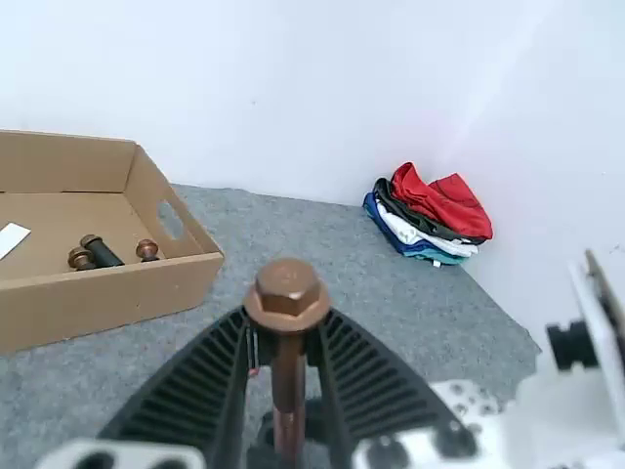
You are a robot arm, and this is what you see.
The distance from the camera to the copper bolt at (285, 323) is 114 mm.
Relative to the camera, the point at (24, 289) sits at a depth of 277 mm.
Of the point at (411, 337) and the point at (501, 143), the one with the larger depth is the point at (501, 143).
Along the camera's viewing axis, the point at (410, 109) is 717 mm out.
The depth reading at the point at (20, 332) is 298 mm.
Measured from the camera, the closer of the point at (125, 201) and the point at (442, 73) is the point at (125, 201).
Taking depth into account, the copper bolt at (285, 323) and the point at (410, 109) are 666 mm apart.
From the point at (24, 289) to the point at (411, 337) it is 416 mm.
